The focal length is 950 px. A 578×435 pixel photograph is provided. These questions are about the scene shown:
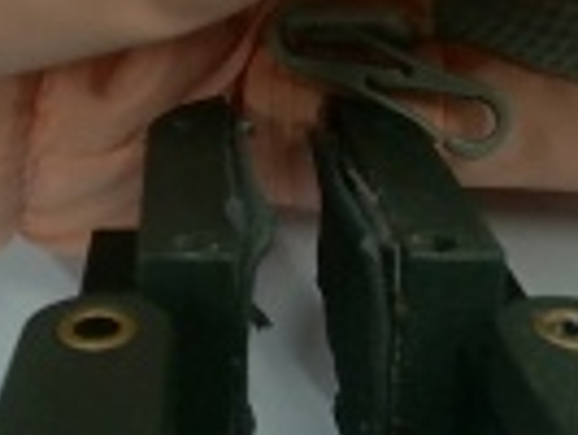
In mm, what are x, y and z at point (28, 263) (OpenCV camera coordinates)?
(-39, 7, 139)

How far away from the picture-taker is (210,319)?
7.3 centimetres

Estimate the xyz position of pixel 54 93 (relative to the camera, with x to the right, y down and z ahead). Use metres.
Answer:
(-0.024, -0.013, 0.093)

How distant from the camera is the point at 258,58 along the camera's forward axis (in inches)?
4.02

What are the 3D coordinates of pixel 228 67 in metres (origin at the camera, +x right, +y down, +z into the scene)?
(-0.007, -0.016, 0.101)

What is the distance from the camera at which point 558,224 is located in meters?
0.120

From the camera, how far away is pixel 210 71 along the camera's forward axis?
0.099 meters

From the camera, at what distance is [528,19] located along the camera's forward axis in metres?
0.098

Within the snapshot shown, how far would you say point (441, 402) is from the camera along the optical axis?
0.250ft

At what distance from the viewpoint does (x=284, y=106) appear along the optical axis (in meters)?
0.103

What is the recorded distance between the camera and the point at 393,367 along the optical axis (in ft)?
0.246

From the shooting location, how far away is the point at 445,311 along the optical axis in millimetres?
74
